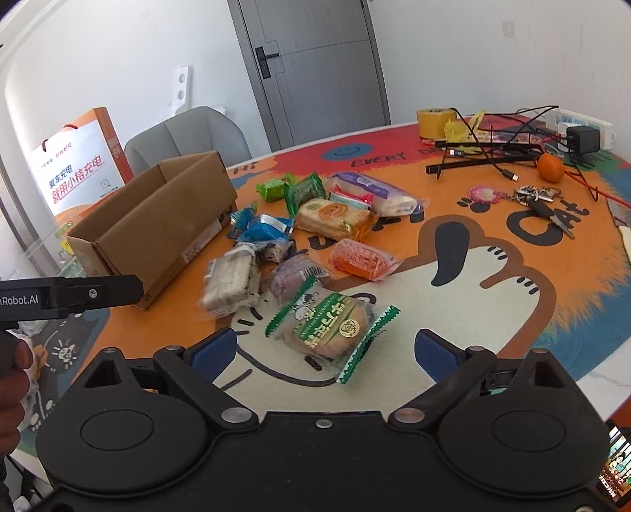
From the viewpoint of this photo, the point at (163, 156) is 919 millimetres away.
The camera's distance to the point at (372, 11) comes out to 1378 millimetres.
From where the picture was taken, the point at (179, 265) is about 319 millimetres away.
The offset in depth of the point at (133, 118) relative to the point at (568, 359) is 1468 millimetres.
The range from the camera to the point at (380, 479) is 39 millimetres.
